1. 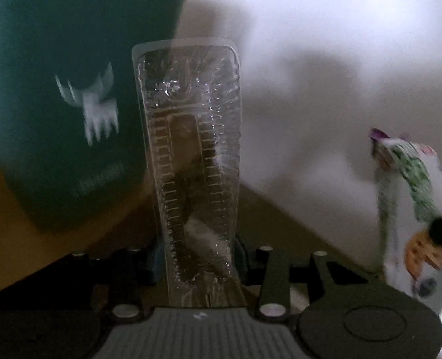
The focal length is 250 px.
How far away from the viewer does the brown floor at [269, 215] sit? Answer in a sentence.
The scene depth at the brown floor at [269, 215] is 67.3 cm.

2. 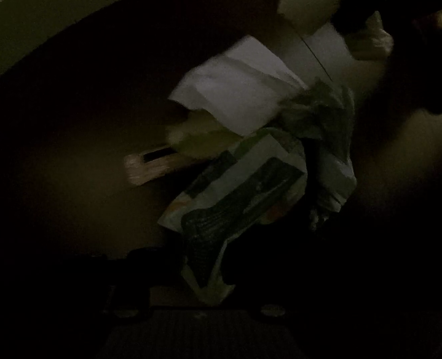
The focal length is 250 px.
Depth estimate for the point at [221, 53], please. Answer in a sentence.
The camera sees the point at [221, 53] at a depth of 23.7 cm.

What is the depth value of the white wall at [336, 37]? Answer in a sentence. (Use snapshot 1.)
The white wall at [336, 37] appears at a camera distance of 35.6 cm.

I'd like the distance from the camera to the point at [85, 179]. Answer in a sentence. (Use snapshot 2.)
The point at [85, 179] appears at a camera distance of 21.7 cm.

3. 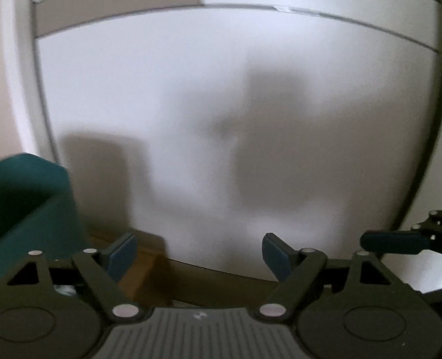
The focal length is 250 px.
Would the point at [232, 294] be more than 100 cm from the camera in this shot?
No.

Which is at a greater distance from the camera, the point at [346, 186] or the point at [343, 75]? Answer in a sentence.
Comparing the point at [343, 75] and the point at [346, 186], the more distant object is the point at [346, 186].

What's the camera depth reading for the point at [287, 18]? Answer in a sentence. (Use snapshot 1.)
The depth of the point at [287, 18] is 38.1 cm.

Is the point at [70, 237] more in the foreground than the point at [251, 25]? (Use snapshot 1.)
Yes.

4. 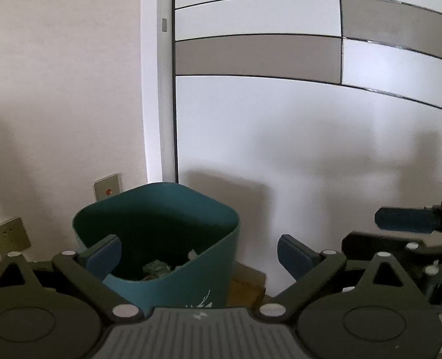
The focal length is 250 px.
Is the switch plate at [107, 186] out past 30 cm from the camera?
Yes.

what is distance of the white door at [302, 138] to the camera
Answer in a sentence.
In camera coordinates, the white door at [302, 138] has a depth of 49.9 cm.

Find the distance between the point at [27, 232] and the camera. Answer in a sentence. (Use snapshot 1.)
Along the camera's viewing axis, the point at [27, 232] is 25.1 cm out.

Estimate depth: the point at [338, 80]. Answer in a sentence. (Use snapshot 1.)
Measured from the camera, the point at [338, 80] is 40.1 cm away.

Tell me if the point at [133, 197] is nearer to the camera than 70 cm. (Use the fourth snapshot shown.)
Yes.

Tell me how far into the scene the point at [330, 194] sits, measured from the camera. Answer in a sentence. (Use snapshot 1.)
Measured from the camera, the point at [330, 194] is 53.7 cm away.

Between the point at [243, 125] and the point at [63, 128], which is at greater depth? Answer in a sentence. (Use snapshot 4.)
Comparing how far the point at [243, 125] and the point at [63, 128] are from the camera, the farther is the point at [243, 125].

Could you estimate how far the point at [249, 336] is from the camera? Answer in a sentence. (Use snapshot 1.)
The camera sees the point at [249, 336] at a depth of 5.0 cm.

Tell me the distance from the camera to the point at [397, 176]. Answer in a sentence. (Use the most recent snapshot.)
The camera sees the point at [397, 176] at a depth of 40.3 cm.

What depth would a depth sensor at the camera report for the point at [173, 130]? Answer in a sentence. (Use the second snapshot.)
The point at [173, 130] has a depth from the camera of 22.7 cm.

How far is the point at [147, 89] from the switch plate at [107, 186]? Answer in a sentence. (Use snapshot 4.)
The 3D distance between the point at [147, 89] and the switch plate at [107, 186] comes to 27.6 cm.

